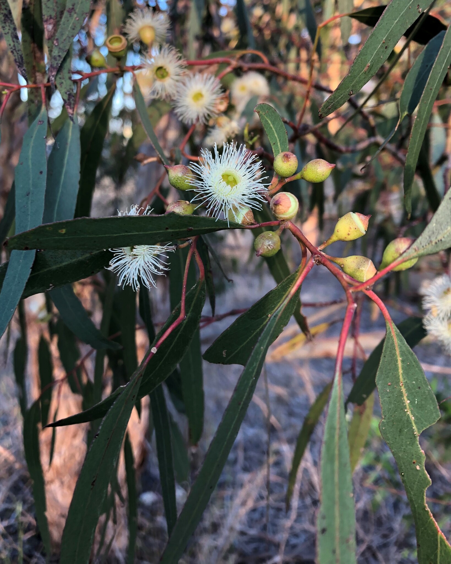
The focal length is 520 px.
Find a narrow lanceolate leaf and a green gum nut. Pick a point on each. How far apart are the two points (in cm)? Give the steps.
Narrow lanceolate leaf: pixel (225, 431), depth ≈ 14.3 cm
Green gum nut: pixel (357, 266), depth ≈ 15.3 cm
Difference in the image plane ≈ 5.9 cm
Depth difference = 15.3 - 14.3 = 1.0 cm
Straight-line distance = √(difference in the image plane² + depth difference²) = √(5.9² + 1.0²) = 6.0 cm
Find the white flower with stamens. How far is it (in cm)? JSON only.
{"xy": [140, 259], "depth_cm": 17.9}
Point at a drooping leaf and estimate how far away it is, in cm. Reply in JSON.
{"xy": [115, 232], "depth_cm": 14.0}
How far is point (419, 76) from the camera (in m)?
0.203
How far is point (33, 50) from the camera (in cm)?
21.4
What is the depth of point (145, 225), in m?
0.140
